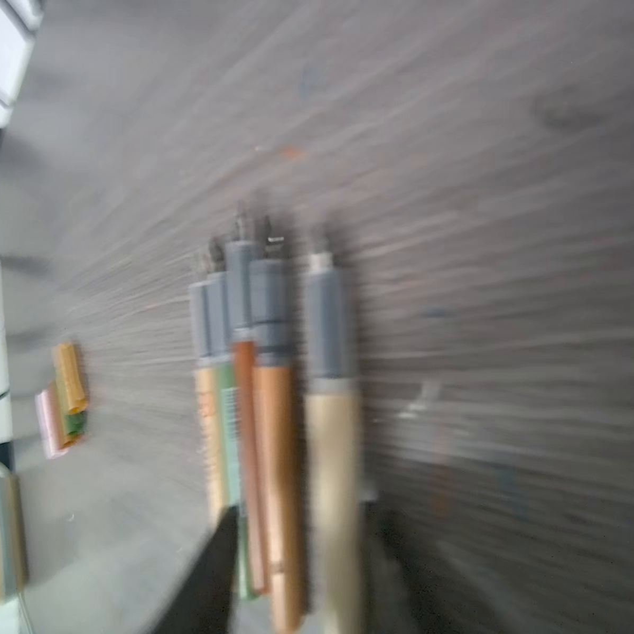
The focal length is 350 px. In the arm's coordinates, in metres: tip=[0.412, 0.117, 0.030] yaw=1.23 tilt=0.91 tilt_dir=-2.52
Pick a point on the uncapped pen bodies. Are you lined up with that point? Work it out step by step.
Uncapped pen bodies: pixel (263, 412)
Where the gripper would land, going straight down: (307, 519)
Offset right in the picture: about -0.017 m
Offset up in the picture: about 0.024 m
Picture right, in the arm's axes = (cos(yaw), sin(yaw)) = (cos(1.23), sin(1.23)) = (0.334, 0.942)
Picture up, in the arm's axes = (-sin(yaw), cos(yaw)) = (-0.942, 0.334)
Move = offset right * picture right + offset up * picture up = -0.017 * (0.334, 0.942) + 0.024 * (-0.942, 0.334) = (-0.028, -0.008) m
Target = tip + move = (0.412, 0.117) + (-0.028, -0.008) = (0.384, 0.109) m
Length of the move = sqrt((-0.028)^2 + (-0.008)^2) = 0.029 m
Lined up (within 0.02 m)? 0.029 >= 0.02, so no
